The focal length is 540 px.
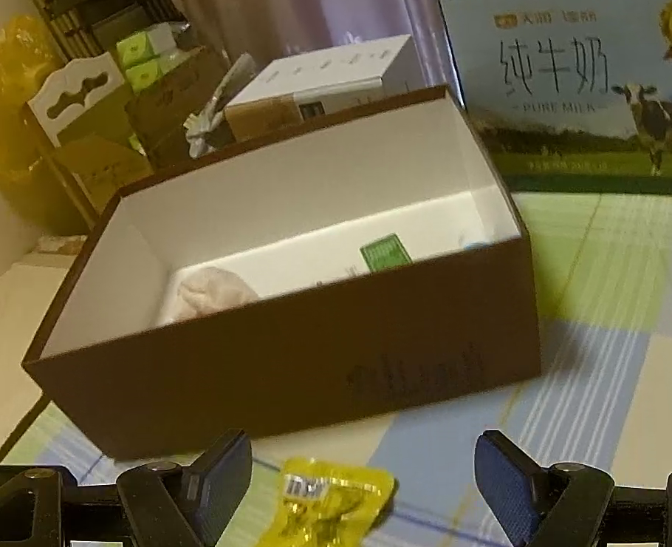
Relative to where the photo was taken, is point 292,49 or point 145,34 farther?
point 292,49

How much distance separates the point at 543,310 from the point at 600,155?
164 millimetres

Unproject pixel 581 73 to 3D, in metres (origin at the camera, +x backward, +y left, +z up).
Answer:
(-0.400, -0.198, 0.166)

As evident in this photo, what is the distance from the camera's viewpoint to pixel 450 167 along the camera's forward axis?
51.5 centimetres

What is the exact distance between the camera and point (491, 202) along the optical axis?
0.403 metres

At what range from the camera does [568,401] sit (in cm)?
32.2

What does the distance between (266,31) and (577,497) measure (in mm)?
1818

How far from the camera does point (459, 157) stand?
0.508 metres

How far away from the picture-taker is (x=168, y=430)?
376mm

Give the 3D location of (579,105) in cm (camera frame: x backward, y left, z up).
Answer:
(-42.1, -20.3, 14.5)

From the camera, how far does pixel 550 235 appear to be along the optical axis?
448 mm

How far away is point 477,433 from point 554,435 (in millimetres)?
49

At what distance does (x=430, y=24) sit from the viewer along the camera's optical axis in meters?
1.385

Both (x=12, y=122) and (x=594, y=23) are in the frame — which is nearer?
(x=594, y=23)

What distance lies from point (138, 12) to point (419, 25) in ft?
3.355

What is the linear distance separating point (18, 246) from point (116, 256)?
1.384m

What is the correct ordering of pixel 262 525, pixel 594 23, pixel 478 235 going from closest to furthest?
pixel 262 525, pixel 594 23, pixel 478 235

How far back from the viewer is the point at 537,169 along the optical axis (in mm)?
482

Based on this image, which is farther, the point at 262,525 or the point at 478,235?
the point at 478,235

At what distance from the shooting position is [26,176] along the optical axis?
4.667ft

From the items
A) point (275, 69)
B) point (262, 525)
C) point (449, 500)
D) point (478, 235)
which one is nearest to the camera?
point (449, 500)

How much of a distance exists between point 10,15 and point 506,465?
1.901 metres

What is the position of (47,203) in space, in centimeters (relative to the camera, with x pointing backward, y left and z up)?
(-155.0, 89.8, 22.7)
